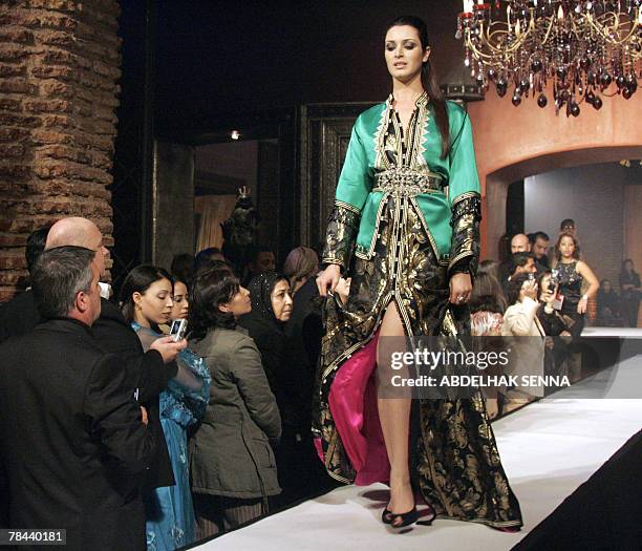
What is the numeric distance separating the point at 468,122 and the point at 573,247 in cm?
516

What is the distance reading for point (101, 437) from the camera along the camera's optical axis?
209cm

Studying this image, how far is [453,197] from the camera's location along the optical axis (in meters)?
2.82

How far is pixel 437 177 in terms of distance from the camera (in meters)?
2.86

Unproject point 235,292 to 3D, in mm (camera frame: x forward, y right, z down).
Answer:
(3438, -291, 57)

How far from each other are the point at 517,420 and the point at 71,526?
11.0 feet

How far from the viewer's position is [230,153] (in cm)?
1402

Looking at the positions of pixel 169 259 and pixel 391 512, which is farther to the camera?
pixel 169 259

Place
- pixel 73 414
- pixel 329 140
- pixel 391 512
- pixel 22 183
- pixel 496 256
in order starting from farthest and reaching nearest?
pixel 496 256 → pixel 329 140 → pixel 22 183 → pixel 391 512 → pixel 73 414

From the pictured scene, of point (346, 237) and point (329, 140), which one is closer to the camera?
point (346, 237)

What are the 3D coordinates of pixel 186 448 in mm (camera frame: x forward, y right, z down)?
(3051, -407, 523)

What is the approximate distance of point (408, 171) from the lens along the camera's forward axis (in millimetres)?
2836

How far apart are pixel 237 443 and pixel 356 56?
537 cm

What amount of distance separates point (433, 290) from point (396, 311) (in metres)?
0.12

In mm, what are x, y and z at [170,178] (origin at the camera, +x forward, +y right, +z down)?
(8133, -1212, -777)

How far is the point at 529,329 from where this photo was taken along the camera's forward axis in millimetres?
5957

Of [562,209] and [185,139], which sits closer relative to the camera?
[185,139]

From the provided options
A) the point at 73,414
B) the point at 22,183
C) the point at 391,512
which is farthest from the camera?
the point at 22,183

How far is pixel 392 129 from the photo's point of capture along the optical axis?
288 cm

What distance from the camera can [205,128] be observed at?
8.21 metres

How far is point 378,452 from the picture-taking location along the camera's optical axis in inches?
118

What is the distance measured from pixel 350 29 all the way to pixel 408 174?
558 cm

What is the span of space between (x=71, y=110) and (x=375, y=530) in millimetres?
3268
